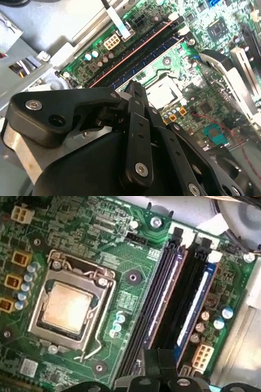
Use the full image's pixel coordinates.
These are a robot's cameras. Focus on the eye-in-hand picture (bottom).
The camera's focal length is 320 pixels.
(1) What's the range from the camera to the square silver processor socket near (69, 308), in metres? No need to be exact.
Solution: About 0.23 metres from the camera.
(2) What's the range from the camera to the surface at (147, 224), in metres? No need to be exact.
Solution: About 0.23 metres from the camera.
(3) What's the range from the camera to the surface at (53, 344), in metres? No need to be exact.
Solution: About 0.24 metres from the camera.
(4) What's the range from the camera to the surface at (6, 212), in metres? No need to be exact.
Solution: About 0.23 metres from the camera.
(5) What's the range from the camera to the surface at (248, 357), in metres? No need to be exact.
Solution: About 0.26 metres from the camera.
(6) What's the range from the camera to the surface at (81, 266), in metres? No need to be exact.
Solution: About 0.23 metres from the camera.
